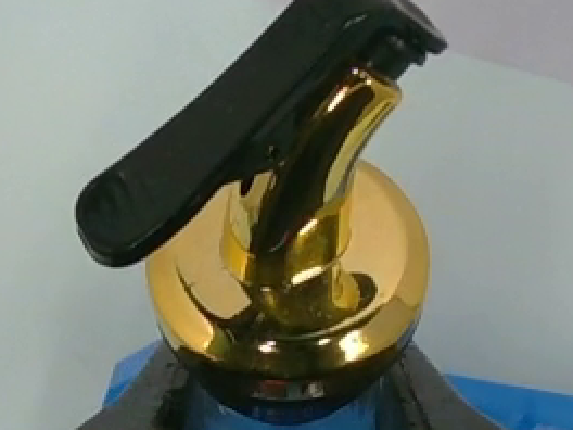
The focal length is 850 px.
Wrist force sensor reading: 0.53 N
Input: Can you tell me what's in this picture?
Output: It's a close-up of a shiny gold, domed top with a short neck and a long black lever, with something blue below it and a pale background behind.
Input: Depth of the surface at column 387, row 224 from the viewer?
Output: 0.113 m
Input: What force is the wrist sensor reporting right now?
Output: The wrist force sensor reads 0.53 N.
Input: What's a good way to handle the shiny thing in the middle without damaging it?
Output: Hold it steady by its rounded body and avoid forcing the lever or scratching the polished surface.
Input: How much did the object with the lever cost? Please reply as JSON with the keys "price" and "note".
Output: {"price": null, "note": "The photo doesn't show what it cost, so I can't tell."}
Input: What's the depth to the gold pour spout @ column 289, row 261?
Output: 0.105 m
